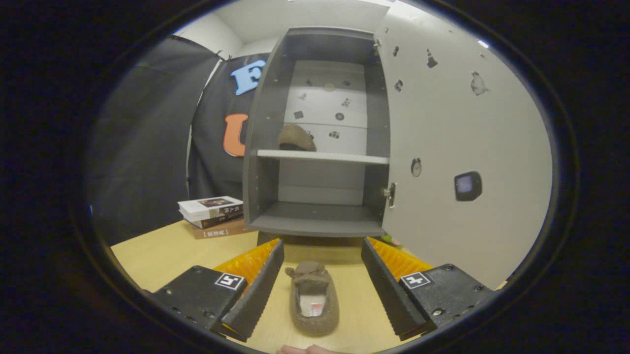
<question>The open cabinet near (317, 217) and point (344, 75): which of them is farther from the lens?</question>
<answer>point (344, 75)</answer>
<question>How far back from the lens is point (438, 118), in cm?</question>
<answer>17.9</answer>
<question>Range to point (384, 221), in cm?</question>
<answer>36.3</answer>
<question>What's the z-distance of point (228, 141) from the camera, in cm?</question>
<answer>79.9</answer>
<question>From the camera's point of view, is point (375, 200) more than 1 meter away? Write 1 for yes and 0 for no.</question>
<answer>0</answer>
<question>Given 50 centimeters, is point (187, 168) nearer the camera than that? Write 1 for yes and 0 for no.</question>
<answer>0</answer>
